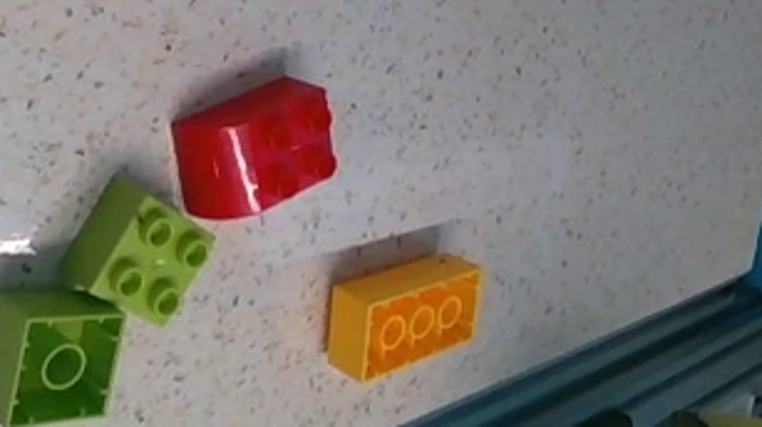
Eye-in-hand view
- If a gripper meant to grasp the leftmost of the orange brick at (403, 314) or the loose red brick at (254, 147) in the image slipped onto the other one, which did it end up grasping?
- The orange brick.
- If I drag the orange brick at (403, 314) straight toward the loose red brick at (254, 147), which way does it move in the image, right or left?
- Left.
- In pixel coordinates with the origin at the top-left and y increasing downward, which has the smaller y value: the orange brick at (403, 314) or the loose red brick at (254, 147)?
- The loose red brick.
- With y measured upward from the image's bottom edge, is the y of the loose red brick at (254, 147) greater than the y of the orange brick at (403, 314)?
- Yes.
